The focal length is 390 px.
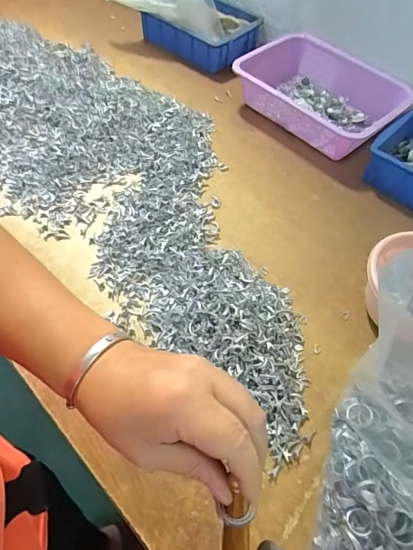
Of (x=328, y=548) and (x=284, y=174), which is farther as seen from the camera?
(x=284, y=174)

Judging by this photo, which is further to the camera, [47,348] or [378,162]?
[378,162]

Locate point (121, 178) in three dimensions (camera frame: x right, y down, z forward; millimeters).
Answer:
(-148, -167, 680)

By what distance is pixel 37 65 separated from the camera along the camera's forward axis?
2.792ft

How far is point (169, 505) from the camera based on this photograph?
1.361ft

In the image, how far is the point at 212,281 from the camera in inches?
20.97

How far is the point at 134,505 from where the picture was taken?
0.414m

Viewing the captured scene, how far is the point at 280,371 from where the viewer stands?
475 millimetres

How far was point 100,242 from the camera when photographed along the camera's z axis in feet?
1.961

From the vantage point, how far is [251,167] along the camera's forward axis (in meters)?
0.689

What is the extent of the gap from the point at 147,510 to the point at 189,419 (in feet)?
0.901

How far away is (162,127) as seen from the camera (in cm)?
74.4

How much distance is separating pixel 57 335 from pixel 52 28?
1.261m

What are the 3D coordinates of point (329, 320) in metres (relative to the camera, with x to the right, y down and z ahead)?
(0.171, 0.063, 0.543)

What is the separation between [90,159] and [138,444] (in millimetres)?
584

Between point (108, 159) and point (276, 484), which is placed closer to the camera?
point (276, 484)

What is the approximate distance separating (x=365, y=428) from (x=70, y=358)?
0.293 metres

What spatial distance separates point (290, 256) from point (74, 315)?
415mm

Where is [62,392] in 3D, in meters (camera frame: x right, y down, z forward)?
(-0.088, 0.071, 0.242)

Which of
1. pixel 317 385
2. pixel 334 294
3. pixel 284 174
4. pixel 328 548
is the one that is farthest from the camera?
pixel 284 174

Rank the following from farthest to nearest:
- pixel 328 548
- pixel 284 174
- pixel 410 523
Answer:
pixel 284 174 > pixel 328 548 > pixel 410 523

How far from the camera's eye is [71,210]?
0.632 m

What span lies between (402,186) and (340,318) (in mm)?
279
